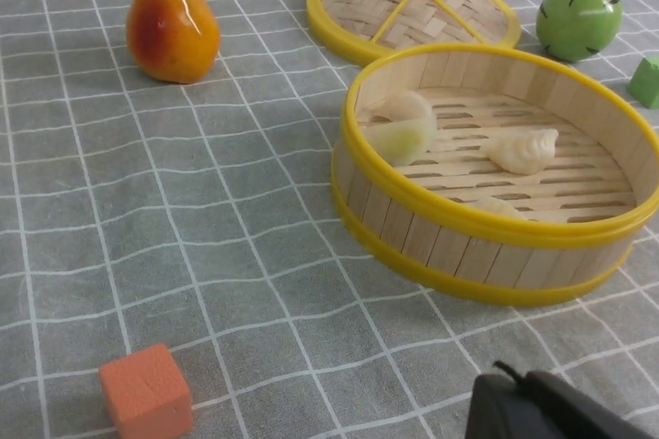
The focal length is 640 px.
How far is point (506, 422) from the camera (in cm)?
9.7
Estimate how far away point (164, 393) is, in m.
0.31
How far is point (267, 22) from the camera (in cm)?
67.6
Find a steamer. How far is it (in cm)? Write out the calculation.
Location: (446, 246)
Edges: (340, 137), (654, 214)
Size in pixels = √((654 − 340)² + (214 − 137)²) = 323 px
Real size ≈ 20.1 cm
Distance from the camera = focal length × real size / size in pixels = 640 × 20.1 / 323 = 39.8 cm
